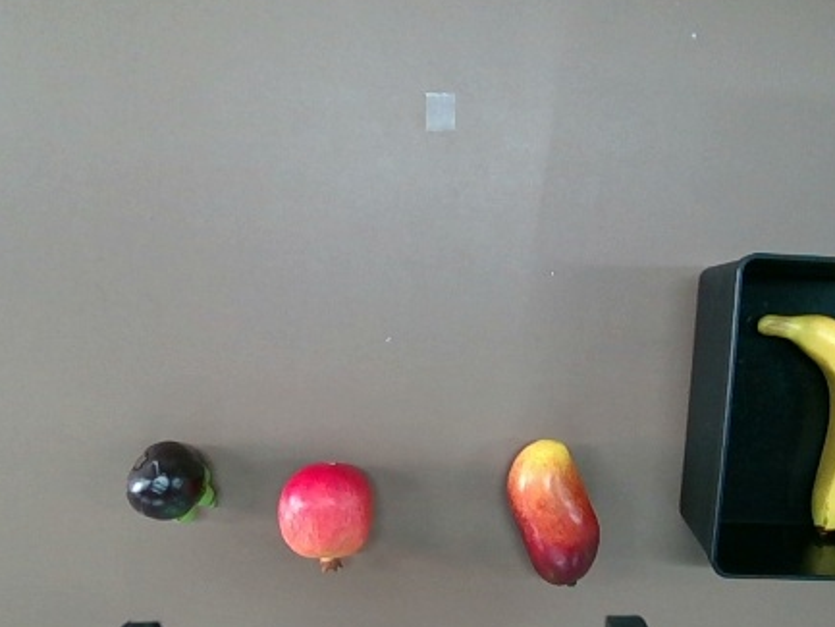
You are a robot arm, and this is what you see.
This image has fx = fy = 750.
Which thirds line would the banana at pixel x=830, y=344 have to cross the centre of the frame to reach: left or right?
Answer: left
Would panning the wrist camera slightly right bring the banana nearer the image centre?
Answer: yes
